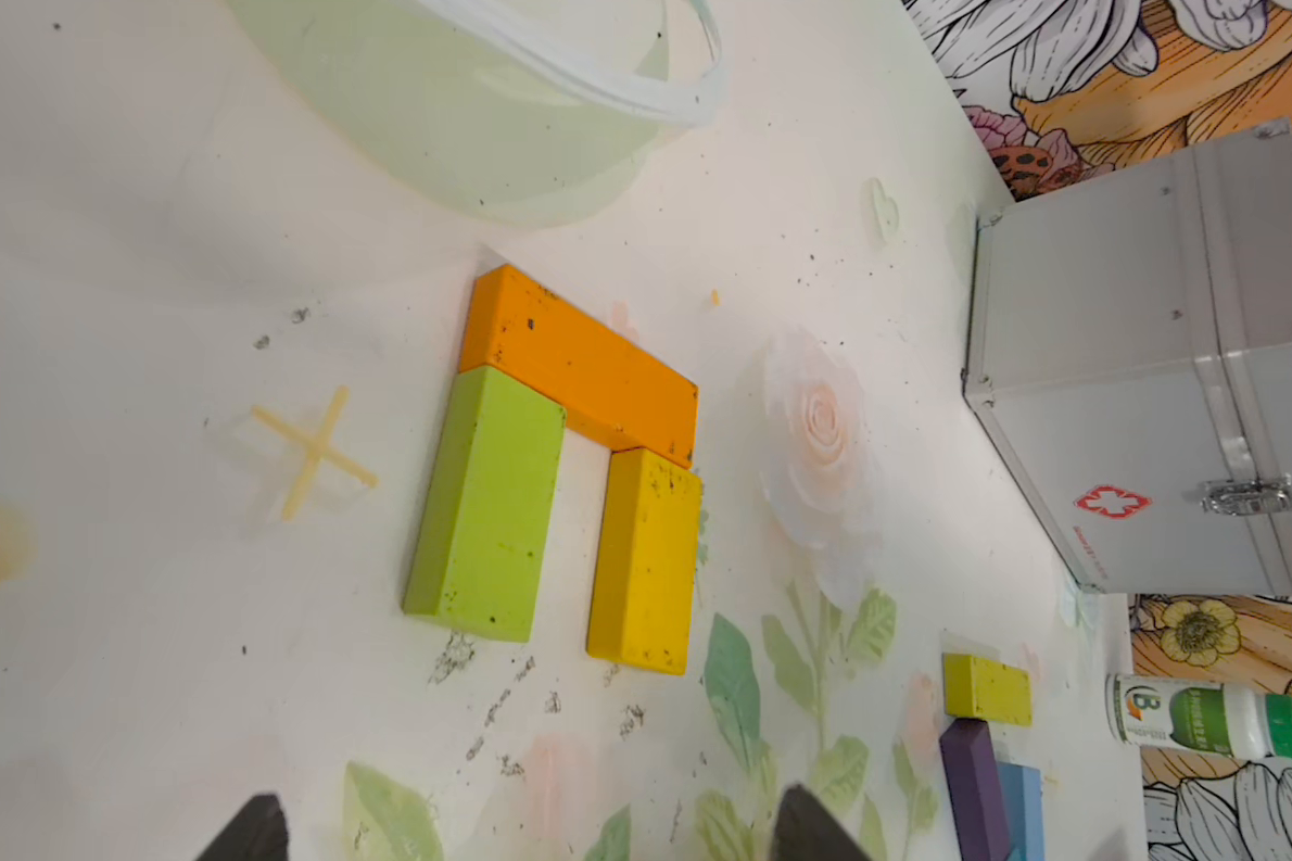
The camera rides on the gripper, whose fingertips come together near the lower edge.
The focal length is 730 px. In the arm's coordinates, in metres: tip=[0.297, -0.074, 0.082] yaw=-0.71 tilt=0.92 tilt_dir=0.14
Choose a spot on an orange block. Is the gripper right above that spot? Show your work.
Orange block: at (579, 368)
Spot straight below the gripper: (291, 732)
Offset right in the image: about 0.076 m
Offset up in the image: about 0.085 m
Image right, in the arm's axes = (cos(yaw), sin(yaw)) = (cos(-0.71), sin(-0.71)) = (0.758, -0.652)
Image up, in the arm's axes = (-sin(yaw), cos(yaw)) = (0.652, 0.758)
Move = offset right * image right + offset up * image up = 0.076 * (0.758, -0.652) + 0.085 * (0.652, 0.758) = (0.113, 0.015) m
Goal = tip + move = (0.297, -0.074) + (0.113, 0.015) = (0.410, -0.059) m
Length of the move = sqrt(0.113^2 + 0.015^2) = 0.114 m
Lined up (within 0.02 m)? 0.114 >= 0.02, so no
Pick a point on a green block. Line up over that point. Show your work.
Green block: at (491, 506)
Spot straight below the gripper: (291, 732)
Offset right in the image: about 0.043 m
Offset up in the image: about 0.046 m
Image right, in the arm's axes = (cos(yaw), sin(yaw)) = (cos(-0.71), sin(-0.71)) = (0.758, -0.652)
Image up, in the arm's axes = (-sin(yaw), cos(yaw)) = (0.652, 0.758)
Move = offset right * image right + offset up * image up = 0.043 * (0.758, -0.652) + 0.046 * (0.652, 0.758) = (0.063, 0.007) m
Goal = tip + move = (0.297, -0.074) + (0.063, 0.007) = (0.360, -0.067) m
Length of the move = sqrt(0.063^2 + 0.007^2) = 0.063 m
Already lined up (within 0.02 m)? 0.063 >= 0.02, so no
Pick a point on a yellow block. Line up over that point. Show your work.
Yellow block: at (646, 560)
Spot straight below the gripper: (291, 732)
Offset right in the image: about 0.102 m
Offset up in the image: about 0.033 m
Image right, in the arm's axes = (cos(yaw), sin(yaw)) = (cos(-0.71), sin(-0.71)) = (0.758, -0.652)
Image up, in the arm's axes = (-sin(yaw), cos(yaw)) = (0.652, 0.758)
Move = offset right * image right + offset up * image up = 0.102 * (0.758, -0.652) + 0.033 * (0.652, 0.758) = (0.099, -0.041) m
Goal = tip + move = (0.297, -0.074) + (0.099, -0.041) = (0.396, -0.115) m
Length of the move = sqrt(0.099^2 + (-0.041)^2) = 0.107 m
Already lined up (within 0.02 m)? 0.107 >= 0.02, so no
